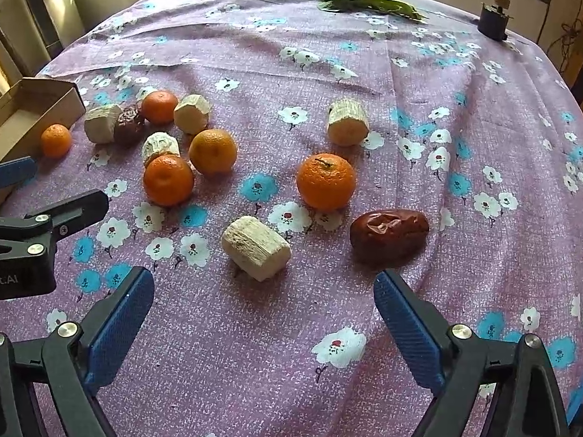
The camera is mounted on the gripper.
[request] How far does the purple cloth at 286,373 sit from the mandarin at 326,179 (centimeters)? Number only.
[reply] 10.9
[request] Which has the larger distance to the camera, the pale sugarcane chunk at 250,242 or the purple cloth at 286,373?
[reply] pale sugarcane chunk
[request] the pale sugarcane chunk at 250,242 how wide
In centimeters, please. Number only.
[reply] 3.7
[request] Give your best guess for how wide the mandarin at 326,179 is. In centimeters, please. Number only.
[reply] 3.6
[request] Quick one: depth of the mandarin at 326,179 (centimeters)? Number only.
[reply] 16.5
